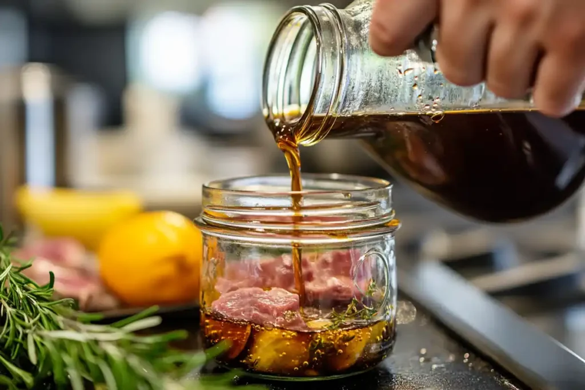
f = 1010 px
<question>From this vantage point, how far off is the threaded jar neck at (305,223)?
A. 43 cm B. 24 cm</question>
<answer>A. 43 cm</answer>
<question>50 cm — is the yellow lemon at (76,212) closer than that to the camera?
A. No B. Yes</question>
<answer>A. No</answer>
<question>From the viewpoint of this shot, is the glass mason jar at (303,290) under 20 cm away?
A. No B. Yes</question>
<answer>A. No</answer>
